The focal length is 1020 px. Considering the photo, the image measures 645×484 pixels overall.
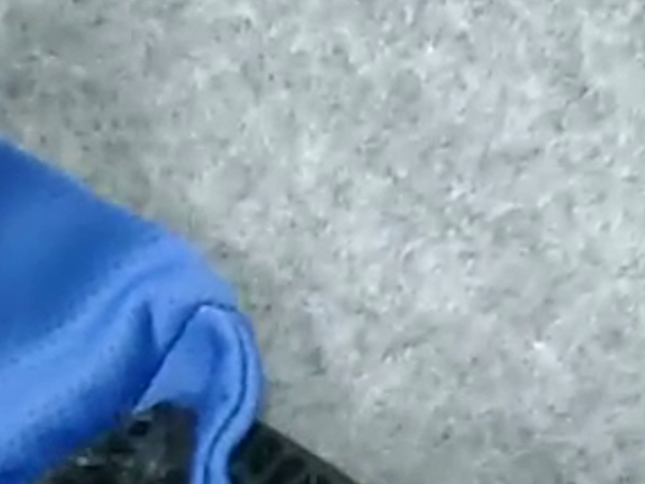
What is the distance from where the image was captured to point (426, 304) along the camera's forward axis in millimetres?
144

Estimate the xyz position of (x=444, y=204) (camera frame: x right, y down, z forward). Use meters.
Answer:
(0.017, -0.005, 0.145)

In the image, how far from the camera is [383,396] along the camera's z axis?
14.4 centimetres

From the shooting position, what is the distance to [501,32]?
146mm

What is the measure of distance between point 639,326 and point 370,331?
0.038 metres

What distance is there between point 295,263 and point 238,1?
37 millimetres

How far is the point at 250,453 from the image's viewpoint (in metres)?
0.121

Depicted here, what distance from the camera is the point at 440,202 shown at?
0.474 feet

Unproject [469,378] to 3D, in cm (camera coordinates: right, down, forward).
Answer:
(2.1, 1.9, 14.5)

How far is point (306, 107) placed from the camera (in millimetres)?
143

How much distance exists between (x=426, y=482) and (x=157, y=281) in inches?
1.88

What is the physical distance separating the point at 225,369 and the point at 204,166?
0.030 m

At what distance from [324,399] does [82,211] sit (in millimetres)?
42

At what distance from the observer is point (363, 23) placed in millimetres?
144

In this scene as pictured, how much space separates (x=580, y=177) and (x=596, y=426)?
0.035 metres

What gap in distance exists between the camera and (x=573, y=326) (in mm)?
146

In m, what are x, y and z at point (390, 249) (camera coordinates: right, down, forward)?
(0.009, 0.001, 0.144)

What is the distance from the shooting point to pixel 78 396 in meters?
0.131
